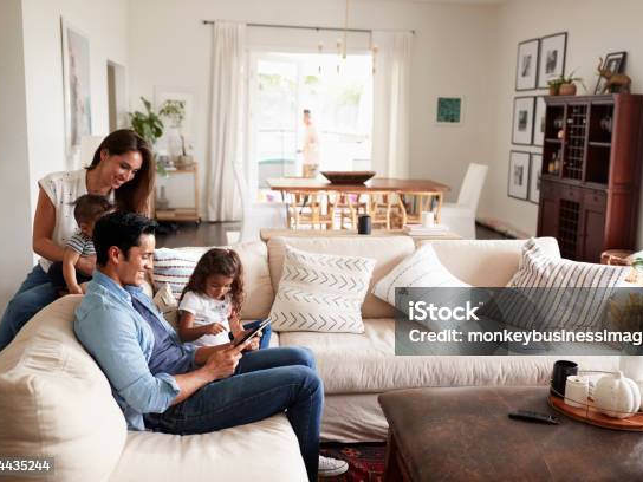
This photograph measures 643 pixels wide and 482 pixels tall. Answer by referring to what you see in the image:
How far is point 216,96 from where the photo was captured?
856 cm

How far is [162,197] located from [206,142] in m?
0.92

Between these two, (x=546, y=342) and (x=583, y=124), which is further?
(x=583, y=124)

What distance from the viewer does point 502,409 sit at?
221 centimetres

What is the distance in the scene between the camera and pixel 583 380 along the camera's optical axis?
2.24 meters

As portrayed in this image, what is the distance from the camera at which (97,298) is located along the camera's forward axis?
1.89 metres

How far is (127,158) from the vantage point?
2.70 meters

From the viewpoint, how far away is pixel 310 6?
8581 millimetres

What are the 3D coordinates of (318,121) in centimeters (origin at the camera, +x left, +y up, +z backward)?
(4, 164, -917)

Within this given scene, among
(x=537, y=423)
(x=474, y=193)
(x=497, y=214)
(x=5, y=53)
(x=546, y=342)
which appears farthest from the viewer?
(x=497, y=214)

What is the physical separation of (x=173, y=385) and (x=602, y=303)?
6.81 feet

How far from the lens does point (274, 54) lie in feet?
28.7

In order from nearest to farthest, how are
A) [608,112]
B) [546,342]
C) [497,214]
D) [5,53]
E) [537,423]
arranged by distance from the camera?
1. [537,423]
2. [546,342]
3. [5,53]
4. [608,112]
5. [497,214]

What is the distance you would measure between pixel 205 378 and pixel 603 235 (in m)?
4.56

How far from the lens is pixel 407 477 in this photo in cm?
206

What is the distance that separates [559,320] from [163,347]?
75.3 inches

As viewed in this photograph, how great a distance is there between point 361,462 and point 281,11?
7000mm

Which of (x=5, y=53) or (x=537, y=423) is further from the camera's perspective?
(x=5, y=53)

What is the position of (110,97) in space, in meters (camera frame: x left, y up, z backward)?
(2.60, 1.77, -8.31)

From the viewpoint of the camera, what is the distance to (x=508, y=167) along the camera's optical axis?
8.63m

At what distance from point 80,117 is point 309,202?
296 centimetres

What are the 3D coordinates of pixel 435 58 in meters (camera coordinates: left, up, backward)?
(-1.52, 2.44, -8.95)
